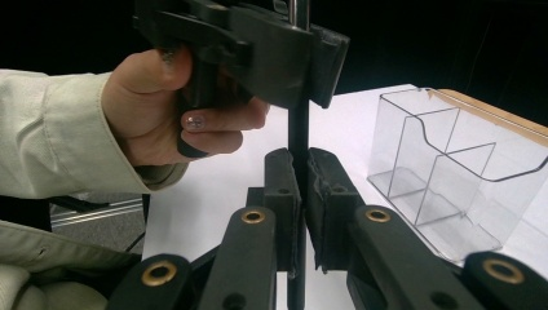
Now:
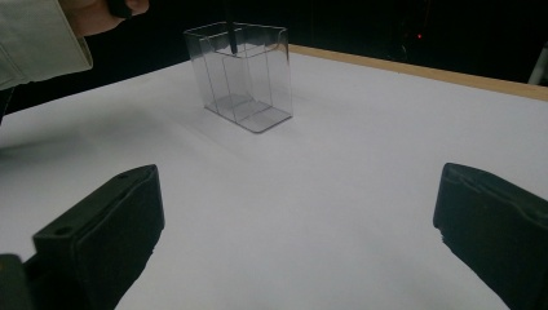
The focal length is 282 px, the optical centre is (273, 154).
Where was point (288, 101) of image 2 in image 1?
[508, 230]
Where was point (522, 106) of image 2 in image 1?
out of view
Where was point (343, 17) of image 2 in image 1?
[523, 55]
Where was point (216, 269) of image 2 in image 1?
out of view
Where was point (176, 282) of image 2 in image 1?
out of view
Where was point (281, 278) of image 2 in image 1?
out of view
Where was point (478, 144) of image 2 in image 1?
out of view
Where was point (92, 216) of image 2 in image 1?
on the gripper
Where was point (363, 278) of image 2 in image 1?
out of view
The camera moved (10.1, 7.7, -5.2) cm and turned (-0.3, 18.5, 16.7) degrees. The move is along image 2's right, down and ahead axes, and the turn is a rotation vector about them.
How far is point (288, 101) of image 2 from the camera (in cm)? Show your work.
Match in image 1: (508, 230)
Lens distortion: small
With the camera's turn undone = (508, 230) rotated by (0.3, -18.5, -16.7) degrees = (392, 169)
Shift in x = 392 - 288 = 104 px
Pixels from centre = 392 - 273 = 119 px
Depth = (focal length × move right - pixels from centre × move ahead) / shift = (282 × 10.1 - 119 × (-5.2)) / 104 = (2848.2 - (-618.8)) / 104 = 3467 / 104 = 33.3 cm
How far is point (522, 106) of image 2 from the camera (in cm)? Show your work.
Match in image 1: out of view, so can't triangulate
Depth ≈ 30.9 cm
